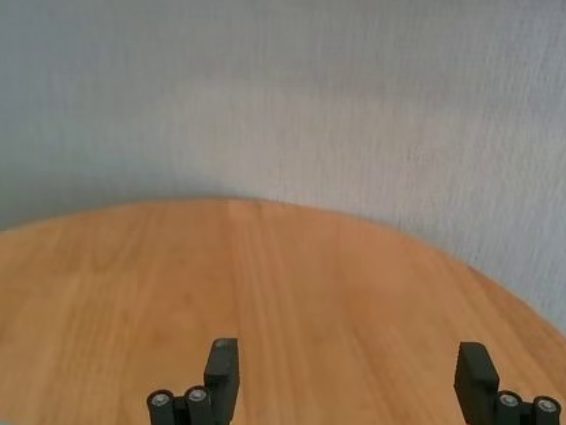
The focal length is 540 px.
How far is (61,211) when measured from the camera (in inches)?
26.24

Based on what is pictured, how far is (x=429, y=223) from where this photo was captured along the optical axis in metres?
0.495

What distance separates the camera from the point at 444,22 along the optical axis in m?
0.406

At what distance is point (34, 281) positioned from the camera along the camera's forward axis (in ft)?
1.439

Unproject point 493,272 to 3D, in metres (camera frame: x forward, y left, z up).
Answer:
(0.494, -0.198, -0.056)

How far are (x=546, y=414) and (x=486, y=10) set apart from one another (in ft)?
1.120

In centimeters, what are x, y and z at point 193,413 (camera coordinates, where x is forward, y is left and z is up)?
(13.5, 2.2, -5.0)

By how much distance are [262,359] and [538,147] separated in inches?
10.88

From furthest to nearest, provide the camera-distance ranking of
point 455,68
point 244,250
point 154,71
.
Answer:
point 154,71 > point 244,250 > point 455,68

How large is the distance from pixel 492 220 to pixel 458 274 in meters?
0.074

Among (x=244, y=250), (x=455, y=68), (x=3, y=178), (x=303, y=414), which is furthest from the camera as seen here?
(x=3, y=178)

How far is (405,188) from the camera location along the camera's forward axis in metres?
0.486

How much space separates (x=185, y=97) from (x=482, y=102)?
0.904ft

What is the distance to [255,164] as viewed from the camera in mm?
533

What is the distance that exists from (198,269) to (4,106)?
1.118 ft

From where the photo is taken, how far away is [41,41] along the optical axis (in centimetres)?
55.4

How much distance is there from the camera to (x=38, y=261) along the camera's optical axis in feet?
1.518

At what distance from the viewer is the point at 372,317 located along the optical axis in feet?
1.289

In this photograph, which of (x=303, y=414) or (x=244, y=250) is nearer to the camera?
(x=303, y=414)

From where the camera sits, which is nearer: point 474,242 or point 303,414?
point 303,414

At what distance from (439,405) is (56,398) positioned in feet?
0.774

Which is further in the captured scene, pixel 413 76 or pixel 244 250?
pixel 244 250

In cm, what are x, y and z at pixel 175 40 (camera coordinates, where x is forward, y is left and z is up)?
(49.8, 9.8, 15.9)
